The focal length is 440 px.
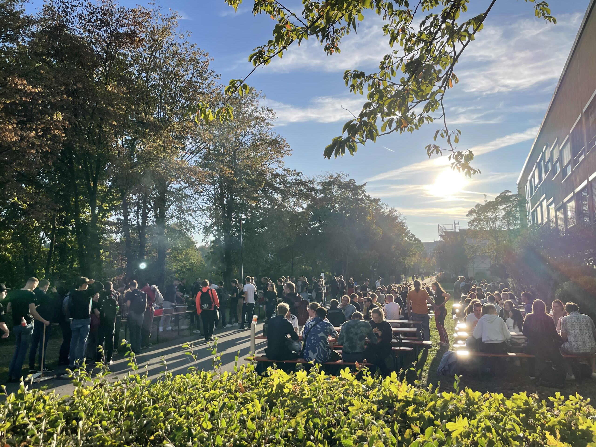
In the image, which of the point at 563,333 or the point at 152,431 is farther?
the point at 563,333

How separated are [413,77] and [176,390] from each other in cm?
378

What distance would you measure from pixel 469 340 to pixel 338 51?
6435 millimetres

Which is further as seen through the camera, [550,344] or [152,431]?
[550,344]

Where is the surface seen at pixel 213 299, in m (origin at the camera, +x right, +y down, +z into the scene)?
(-2.46, 2.20, 12.84)

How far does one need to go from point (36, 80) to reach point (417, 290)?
16030mm

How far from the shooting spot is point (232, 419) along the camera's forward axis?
103 inches

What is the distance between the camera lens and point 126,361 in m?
10.0

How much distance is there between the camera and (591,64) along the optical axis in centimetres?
2011

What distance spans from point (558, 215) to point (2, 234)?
33151mm

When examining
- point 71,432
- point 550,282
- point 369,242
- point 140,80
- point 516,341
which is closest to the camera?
point 71,432

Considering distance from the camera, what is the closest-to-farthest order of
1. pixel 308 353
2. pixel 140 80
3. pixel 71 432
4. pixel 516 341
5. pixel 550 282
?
pixel 71 432
pixel 308 353
pixel 516 341
pixel 550 282
pixel 140 80

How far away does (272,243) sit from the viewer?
35.4 m

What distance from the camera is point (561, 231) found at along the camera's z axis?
754 inches

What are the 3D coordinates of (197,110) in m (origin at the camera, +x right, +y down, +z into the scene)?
(-1.10, -1.24, 4.82)

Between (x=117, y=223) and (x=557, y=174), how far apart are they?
28.0 meters

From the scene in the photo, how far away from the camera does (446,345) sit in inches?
472

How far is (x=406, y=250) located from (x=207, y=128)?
47.9 meters

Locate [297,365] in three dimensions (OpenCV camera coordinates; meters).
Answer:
(0.00, 1.39, 4.29)

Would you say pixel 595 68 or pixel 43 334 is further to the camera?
pixel 595 68

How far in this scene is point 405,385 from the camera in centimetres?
337

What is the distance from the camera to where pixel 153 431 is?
2652mm

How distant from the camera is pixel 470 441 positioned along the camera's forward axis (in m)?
2.56
